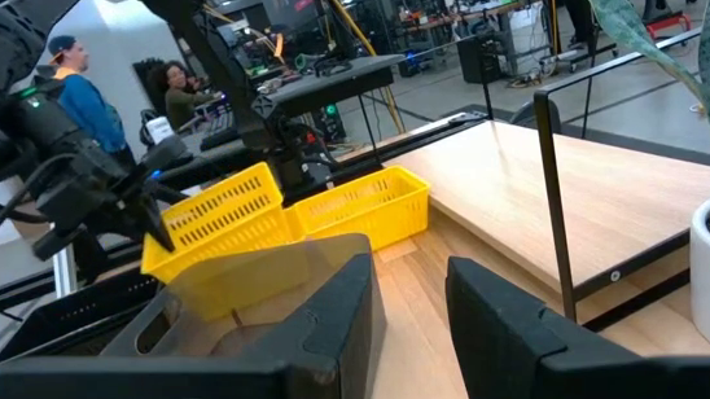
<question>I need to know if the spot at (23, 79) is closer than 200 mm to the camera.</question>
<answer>nope</answer>
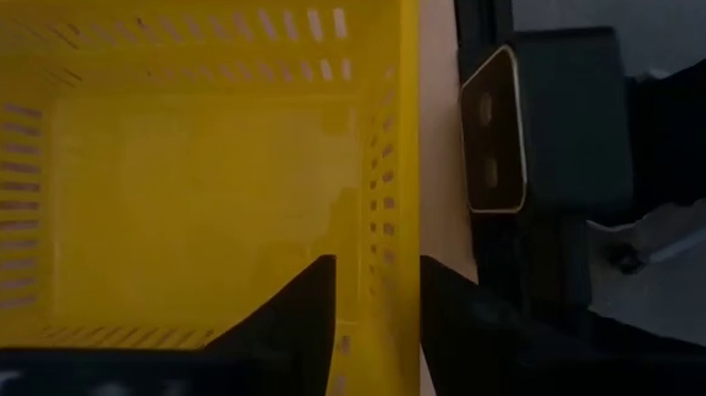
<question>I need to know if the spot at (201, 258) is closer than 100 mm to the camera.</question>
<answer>nope</answer>
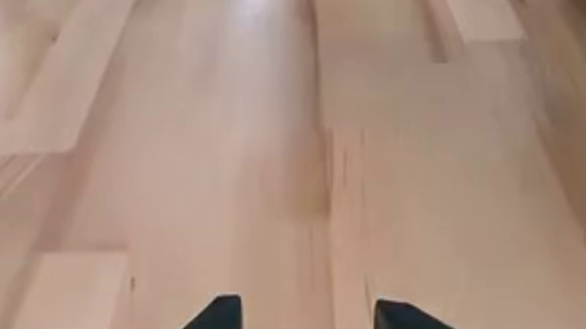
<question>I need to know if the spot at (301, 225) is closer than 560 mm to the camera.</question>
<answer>yep</answer>
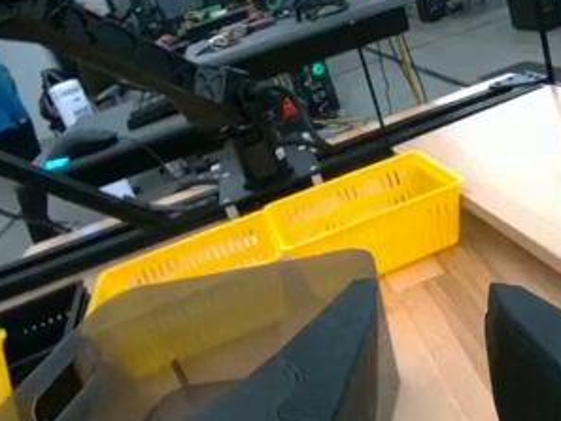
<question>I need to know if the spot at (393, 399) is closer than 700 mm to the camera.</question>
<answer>yep</answer>
